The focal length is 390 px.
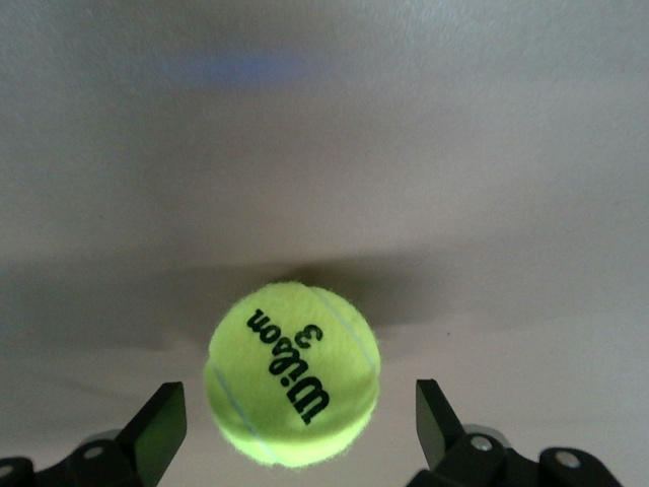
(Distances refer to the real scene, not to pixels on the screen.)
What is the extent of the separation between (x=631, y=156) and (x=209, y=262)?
0.173 meters

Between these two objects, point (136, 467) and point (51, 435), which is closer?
point (136, 467)

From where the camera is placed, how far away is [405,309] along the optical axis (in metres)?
0.184

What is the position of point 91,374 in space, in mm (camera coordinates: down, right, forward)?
(65, -117, 193)

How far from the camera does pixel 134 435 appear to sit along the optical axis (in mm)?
114

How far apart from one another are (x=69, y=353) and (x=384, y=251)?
0.156m

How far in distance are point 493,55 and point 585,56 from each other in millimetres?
32

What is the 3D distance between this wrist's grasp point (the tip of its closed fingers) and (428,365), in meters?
0.076

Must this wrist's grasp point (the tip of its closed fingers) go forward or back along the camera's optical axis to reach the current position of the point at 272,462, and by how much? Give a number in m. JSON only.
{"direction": "back", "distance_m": 0.026}

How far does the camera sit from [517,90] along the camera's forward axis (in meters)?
0.135

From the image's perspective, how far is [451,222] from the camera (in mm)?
161

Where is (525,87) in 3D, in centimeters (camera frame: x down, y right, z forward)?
(-5.5, 6.9, 13.5)

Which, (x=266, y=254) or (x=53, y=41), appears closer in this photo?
(x=53, y=41)

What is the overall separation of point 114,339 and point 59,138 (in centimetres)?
9.4

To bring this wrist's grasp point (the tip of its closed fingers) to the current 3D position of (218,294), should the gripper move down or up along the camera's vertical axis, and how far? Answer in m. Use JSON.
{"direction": "up", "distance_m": 0.038}

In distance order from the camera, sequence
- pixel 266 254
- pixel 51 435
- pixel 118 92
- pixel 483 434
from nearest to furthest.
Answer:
pixel 483 434
pixel 118 92
pixel 266 254
pixel 51 435

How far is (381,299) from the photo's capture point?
18.0 cm

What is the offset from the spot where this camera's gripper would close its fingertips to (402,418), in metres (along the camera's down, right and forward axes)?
(0.041, 0.055, 0.063)

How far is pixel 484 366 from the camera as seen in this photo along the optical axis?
20.8 cm

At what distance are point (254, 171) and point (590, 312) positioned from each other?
0.176 metres

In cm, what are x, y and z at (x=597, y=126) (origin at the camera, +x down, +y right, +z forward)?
(-4.4, 10.0, 14.4)

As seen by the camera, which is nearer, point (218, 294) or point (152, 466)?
point (152, 466)

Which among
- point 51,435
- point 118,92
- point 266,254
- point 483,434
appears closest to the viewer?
point 483,434

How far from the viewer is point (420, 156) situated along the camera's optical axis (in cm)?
14.6

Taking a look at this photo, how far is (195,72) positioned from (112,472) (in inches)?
4.57

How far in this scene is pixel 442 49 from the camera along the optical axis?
12.7 cm

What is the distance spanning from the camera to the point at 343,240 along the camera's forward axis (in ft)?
0.533
